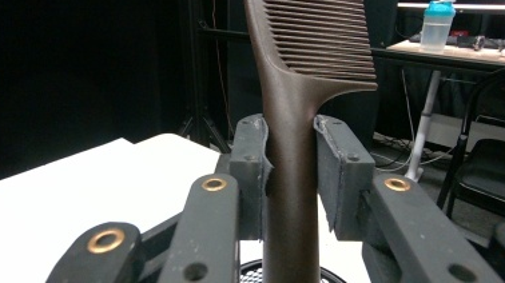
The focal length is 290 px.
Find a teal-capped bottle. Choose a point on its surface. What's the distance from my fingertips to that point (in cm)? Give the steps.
Where the fingertips would meet: pixel (288, 144), depth ≈ 11.2 cm
Teal-capped bottle: pixel (437, 26), depth ≈ 93.9 cm
Forward = object depth − fingertip depth = 93.9 − 11.2 = 82.7 cm
Right of the fingertips ≈ 55.5 cm
Down from the fingertips ≈ -32.6 cm
Total distance = √(forward² + right² + down²) = √(82.7² + 55.5² + (-32.6)²) = 104.8 cm
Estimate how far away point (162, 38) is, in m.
1.39
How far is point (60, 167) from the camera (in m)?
0.43
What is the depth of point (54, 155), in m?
1.13
